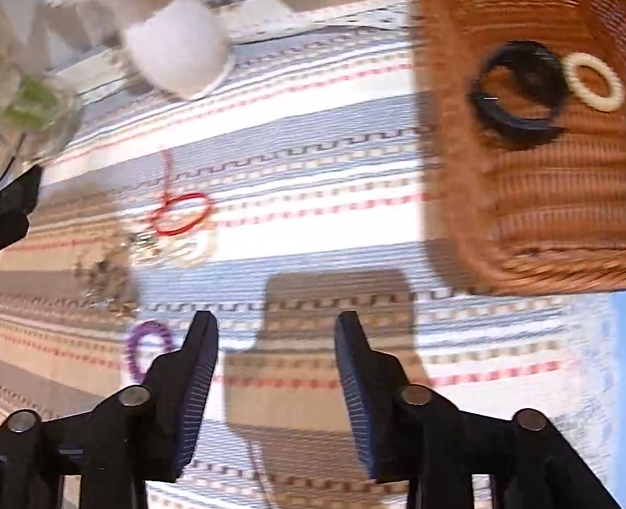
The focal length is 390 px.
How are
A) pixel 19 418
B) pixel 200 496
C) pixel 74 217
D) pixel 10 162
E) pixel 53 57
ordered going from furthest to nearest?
pixel 10 162
pixel 53 57
pixel 74 217
pixel 200 496
pixel 19 418

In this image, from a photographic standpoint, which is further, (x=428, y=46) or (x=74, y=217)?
(x=74, y=217)

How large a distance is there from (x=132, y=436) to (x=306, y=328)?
0.197m

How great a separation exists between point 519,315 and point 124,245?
33.6 centimetres

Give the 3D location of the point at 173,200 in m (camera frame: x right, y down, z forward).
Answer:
(-0.125, -0.048, 0.331)

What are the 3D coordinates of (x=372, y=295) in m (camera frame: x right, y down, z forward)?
(0.039, 0.027, 0.252)

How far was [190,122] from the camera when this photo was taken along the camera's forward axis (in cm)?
36.1

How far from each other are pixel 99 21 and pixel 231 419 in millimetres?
497

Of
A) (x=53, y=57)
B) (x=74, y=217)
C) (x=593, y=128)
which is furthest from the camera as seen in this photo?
(x=53, y=57)

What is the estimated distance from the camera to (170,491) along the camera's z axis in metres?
0.251

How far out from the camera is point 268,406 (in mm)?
252

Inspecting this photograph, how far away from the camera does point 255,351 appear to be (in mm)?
267

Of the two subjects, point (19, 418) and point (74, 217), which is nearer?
point (19, 418)

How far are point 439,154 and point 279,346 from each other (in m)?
0.177

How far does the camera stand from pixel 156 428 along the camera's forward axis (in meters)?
0.070

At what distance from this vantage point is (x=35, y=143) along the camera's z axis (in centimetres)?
43.4

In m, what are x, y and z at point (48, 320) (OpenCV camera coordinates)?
(-0.288, 0.079, 0.352)

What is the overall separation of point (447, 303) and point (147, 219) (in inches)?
10.67

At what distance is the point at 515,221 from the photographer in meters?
0.215

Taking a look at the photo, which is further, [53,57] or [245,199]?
[53,57]

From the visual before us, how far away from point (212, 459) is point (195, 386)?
0.685ft

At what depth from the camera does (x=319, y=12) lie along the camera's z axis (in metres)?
0.338

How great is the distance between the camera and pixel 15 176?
48.6cm
